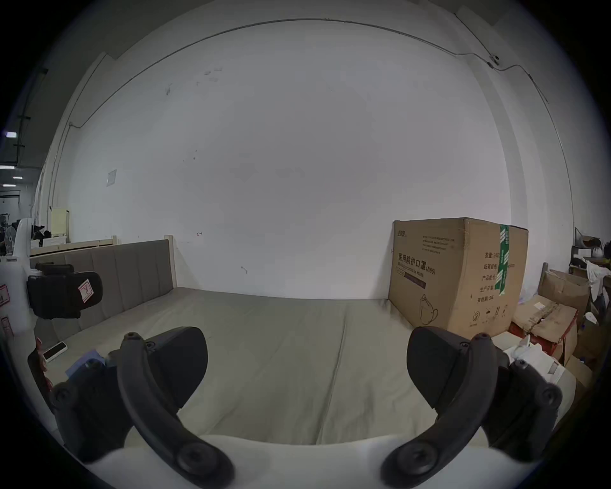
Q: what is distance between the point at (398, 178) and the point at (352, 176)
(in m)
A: about 0.302 metres
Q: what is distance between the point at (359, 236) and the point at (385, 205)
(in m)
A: about 0.254 metres
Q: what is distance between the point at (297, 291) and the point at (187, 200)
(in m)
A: about 0.984 metres
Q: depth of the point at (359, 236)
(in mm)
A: about 1043 millimetres
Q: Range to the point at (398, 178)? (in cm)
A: about 98.4 centimetres
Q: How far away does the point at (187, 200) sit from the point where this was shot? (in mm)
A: about 1075 millimetres
